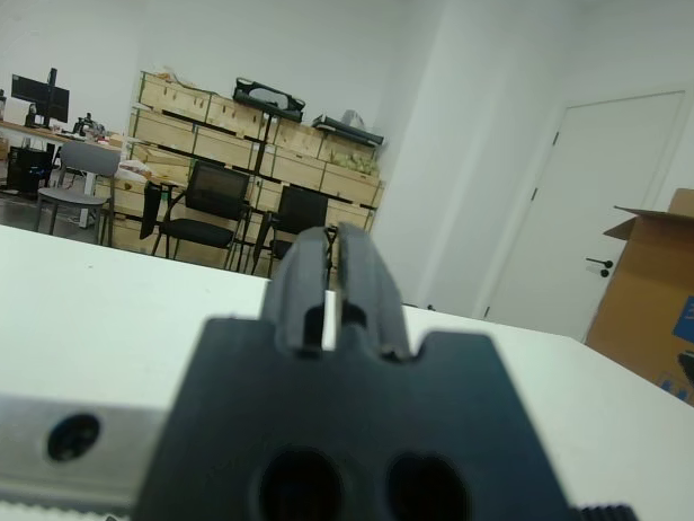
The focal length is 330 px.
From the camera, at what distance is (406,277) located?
9.664ft

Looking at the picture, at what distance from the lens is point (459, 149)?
276.3 centimetres

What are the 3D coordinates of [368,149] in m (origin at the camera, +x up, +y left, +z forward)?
(1.019, -0.200, 3.070)

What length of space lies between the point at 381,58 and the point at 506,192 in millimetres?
1665

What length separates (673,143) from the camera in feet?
6.247

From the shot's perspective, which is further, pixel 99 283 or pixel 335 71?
pixel 335 71

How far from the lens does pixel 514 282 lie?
274.0 cm

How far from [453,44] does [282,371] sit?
3064 millimetres

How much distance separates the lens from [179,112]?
2636mm

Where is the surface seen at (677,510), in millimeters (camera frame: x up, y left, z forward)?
(-252, -334, 322)

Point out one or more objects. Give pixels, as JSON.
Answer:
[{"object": "cardboard box", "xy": [661, 297]}]

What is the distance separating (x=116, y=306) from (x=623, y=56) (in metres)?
3.216

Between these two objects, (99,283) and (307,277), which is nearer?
(307,277)

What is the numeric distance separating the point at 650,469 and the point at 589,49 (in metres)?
3.205

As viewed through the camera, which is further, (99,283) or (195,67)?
(195,67)

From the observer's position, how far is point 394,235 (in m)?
2.892

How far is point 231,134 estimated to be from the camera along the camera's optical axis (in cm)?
274.7

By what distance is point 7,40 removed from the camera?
123.30 inches
